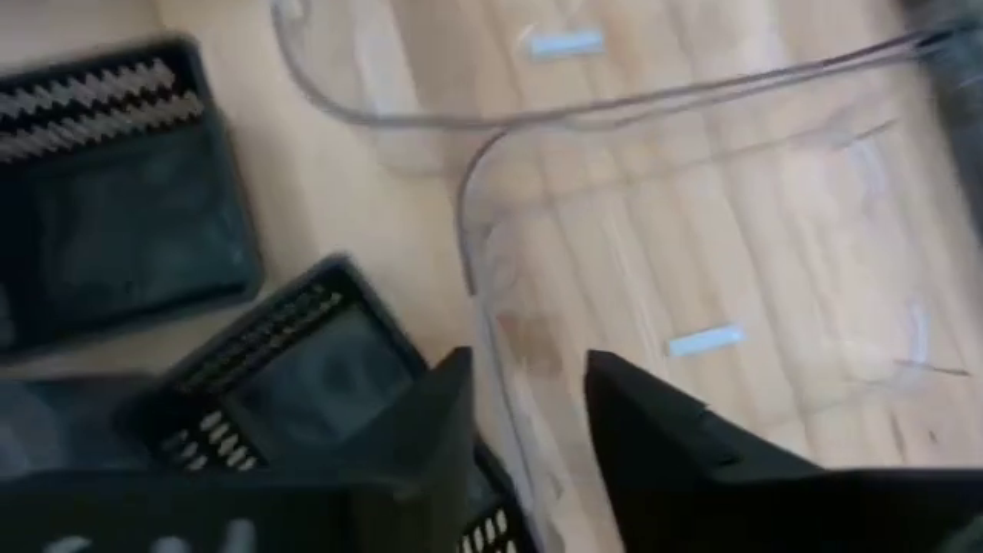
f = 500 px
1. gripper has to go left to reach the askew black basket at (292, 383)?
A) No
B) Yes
B
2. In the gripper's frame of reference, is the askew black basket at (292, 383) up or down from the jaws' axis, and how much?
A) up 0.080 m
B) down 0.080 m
B
